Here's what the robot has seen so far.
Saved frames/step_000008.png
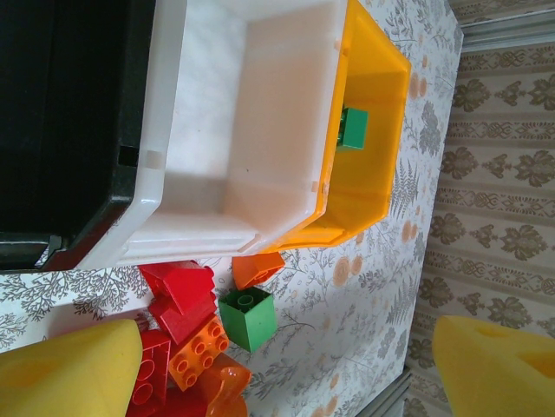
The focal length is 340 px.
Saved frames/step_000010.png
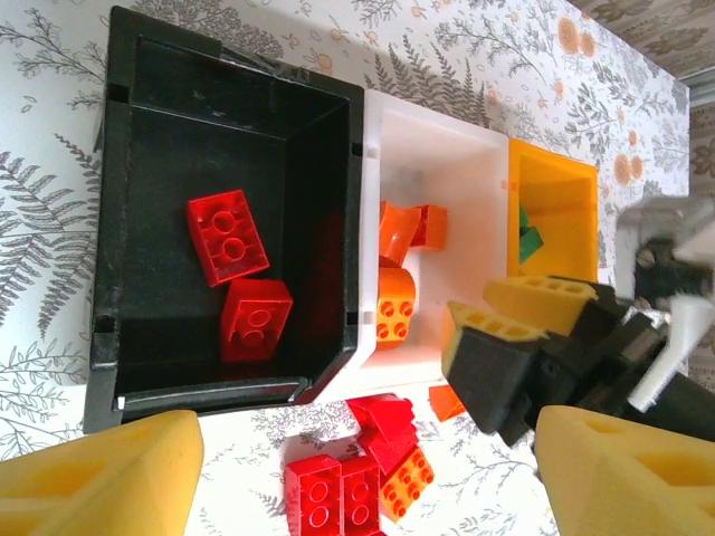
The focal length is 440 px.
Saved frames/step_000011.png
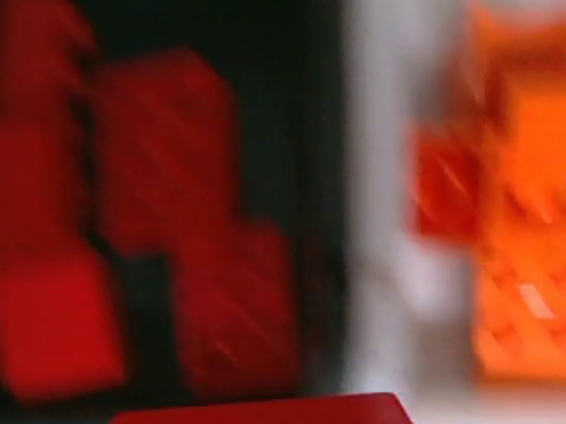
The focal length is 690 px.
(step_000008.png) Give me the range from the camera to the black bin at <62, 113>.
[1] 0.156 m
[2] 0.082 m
[1] 0.156 m
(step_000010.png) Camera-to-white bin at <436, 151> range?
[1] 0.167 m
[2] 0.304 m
[2] 0.304 m
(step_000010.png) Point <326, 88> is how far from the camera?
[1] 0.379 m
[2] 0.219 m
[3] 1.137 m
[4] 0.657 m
[2] 0.219 m
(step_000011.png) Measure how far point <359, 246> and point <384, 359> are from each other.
0.026 m
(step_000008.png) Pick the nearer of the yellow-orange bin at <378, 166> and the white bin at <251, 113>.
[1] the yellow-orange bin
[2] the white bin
[2] the white bin
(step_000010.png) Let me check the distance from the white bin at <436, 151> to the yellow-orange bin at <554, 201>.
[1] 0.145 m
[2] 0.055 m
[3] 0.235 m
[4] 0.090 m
[1] 0.145 m
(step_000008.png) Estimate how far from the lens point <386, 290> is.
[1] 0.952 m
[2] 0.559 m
[2] 0.559 m
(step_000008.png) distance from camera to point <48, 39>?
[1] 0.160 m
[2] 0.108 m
[1] 0.160 m
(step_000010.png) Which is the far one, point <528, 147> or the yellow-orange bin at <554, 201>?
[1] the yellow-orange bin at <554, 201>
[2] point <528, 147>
[1] the yellow-orange bin at <554, 201>
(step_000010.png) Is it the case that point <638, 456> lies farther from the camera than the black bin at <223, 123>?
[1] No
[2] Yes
[1] No
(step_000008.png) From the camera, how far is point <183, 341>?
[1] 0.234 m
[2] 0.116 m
[1] 0.234 m
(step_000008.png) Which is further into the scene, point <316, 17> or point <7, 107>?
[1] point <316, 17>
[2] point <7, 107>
[1] point <316, 17>
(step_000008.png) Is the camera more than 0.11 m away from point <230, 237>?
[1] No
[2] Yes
[2] Yes
